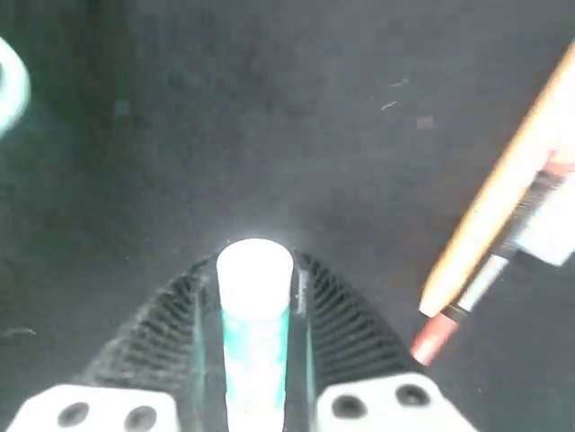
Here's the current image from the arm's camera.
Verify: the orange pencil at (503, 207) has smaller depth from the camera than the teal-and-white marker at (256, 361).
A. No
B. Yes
A.

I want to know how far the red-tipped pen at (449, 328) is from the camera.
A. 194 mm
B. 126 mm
A.

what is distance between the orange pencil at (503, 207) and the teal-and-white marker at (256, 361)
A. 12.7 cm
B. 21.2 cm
A.

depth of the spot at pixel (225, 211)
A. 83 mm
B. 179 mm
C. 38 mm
B.

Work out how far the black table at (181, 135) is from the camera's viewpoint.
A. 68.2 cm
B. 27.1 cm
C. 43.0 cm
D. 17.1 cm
D.

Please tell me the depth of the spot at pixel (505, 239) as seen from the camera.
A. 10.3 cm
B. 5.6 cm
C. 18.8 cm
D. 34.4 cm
C.

